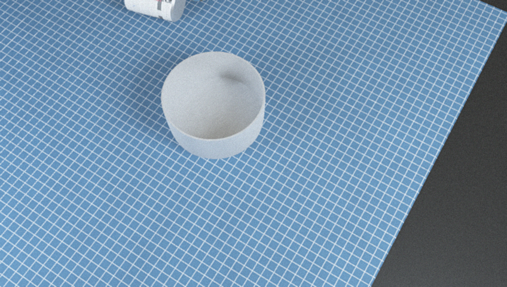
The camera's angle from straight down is 26°.
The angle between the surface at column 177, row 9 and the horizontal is 90°.
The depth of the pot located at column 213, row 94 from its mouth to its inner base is 78mm.
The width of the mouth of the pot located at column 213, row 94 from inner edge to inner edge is 180mm.
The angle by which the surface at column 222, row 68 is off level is 88°.
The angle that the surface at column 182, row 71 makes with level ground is 89°.
